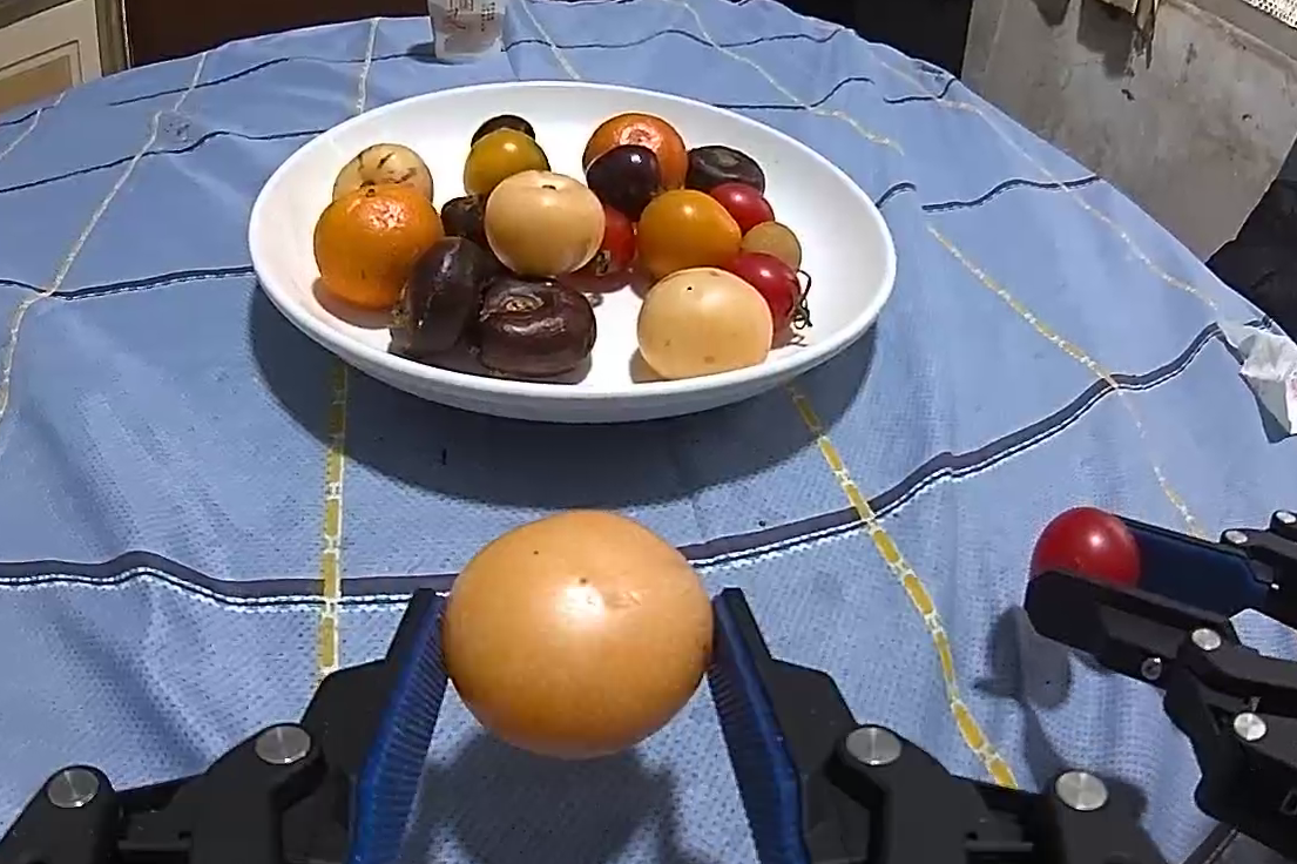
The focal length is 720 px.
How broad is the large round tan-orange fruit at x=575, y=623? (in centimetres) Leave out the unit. 4.2
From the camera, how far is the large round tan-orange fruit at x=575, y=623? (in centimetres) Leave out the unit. 10.2
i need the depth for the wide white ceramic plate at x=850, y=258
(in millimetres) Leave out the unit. 274
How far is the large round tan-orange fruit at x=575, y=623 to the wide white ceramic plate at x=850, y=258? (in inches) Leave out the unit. 9.0
